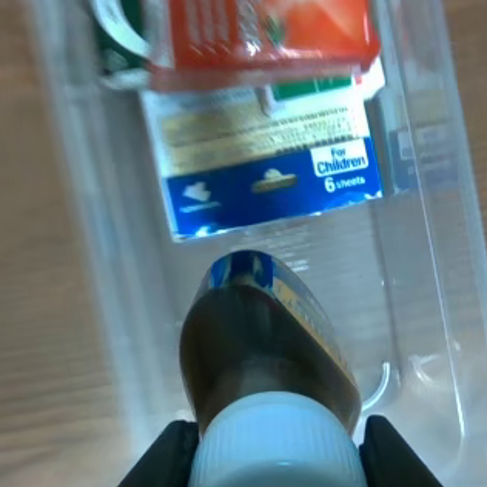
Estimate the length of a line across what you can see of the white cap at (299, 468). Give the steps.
Actual size ≈ 2.5 cm
Endpoints: (193, 468), (361, 468)
Size in pixels = 361 − 193 = 168 px
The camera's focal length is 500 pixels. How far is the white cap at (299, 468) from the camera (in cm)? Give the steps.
Depth = focal length × actual size / size in pixels = 500 × 2.5 / 168 = 7.4 cm
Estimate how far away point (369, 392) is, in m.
0.274
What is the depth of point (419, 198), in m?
0.270
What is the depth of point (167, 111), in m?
0.226
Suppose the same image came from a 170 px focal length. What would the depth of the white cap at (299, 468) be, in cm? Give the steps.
Depth = focal length × actual size / size in pixels = 170 × 2.5 / 168 = 2.5 cm
